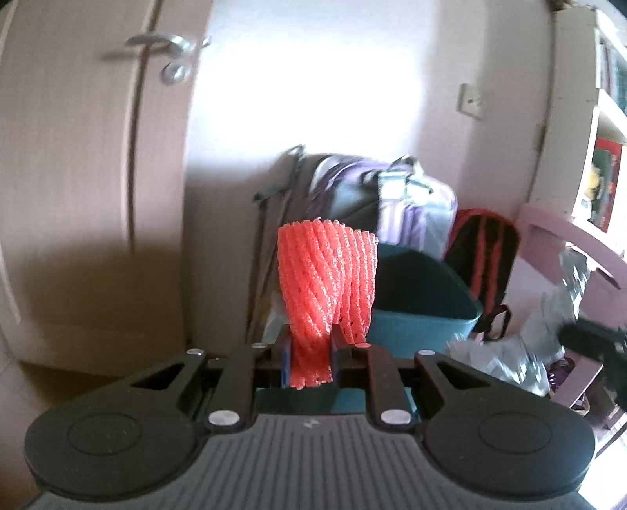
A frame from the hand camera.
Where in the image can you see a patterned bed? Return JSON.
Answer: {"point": null}
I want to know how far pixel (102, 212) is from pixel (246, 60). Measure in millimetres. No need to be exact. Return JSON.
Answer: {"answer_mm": 499}
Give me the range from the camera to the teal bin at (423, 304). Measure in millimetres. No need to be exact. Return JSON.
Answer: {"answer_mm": 472}
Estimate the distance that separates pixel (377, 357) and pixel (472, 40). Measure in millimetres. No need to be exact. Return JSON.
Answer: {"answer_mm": 869}
